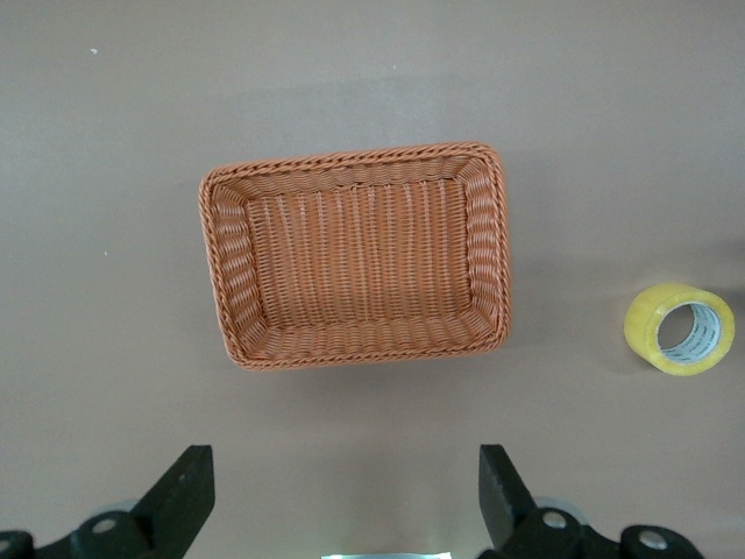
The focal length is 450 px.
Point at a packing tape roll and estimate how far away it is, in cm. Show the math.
Pixel: (707, 344)
Edges: (664, 371), (693, 286)
Size in the image = sqrt((693 - 664)**2 + (371 - 286)**2) = 90 px
Actual size ~ 11.0 cm
Distance = focal length * actual size / size in the image = 450 * 11.0 / 90 = 55.0 cm
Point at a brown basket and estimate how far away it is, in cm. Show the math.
Pixel: (350, 256)
Edges: (211, 269), (507, 244)
Size in the image = sqrt((507 - 211)**2 + (269 - 244)**2) = 297 px
Actual size ~ 34.2 cm
Distance = focal length * actual size / size in the image = 450 * 34.2 / 297 = 51.8 cm
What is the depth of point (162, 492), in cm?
11.8
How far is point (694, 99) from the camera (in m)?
0.528
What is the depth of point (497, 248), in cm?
51.7
